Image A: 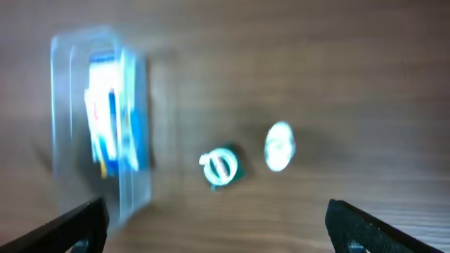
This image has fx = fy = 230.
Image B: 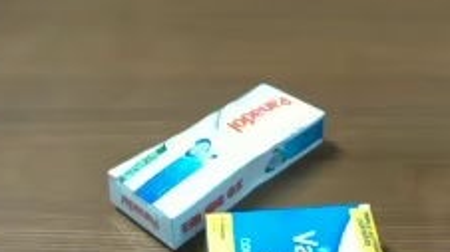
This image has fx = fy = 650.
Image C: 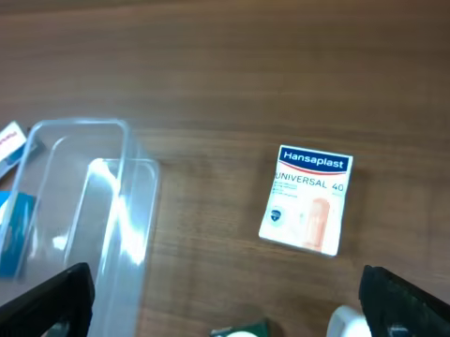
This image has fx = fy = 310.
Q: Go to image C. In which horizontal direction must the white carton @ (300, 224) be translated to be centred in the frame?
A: Left
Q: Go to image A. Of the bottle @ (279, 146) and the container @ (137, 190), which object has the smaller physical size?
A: The bottle
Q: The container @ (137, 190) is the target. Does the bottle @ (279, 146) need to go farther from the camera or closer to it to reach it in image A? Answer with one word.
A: Farther
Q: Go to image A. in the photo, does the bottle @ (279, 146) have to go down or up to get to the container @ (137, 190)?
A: Down
